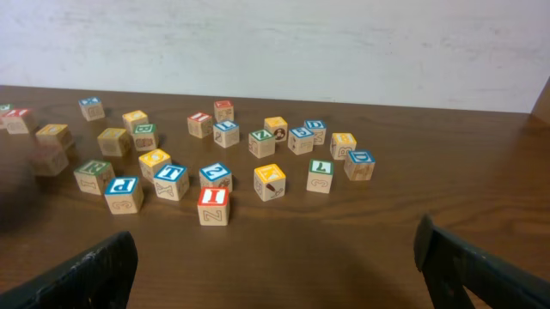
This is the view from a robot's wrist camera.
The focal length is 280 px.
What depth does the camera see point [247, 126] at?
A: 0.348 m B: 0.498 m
B
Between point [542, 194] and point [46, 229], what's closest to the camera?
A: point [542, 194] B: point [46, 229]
B
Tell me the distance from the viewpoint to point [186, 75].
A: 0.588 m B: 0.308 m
A
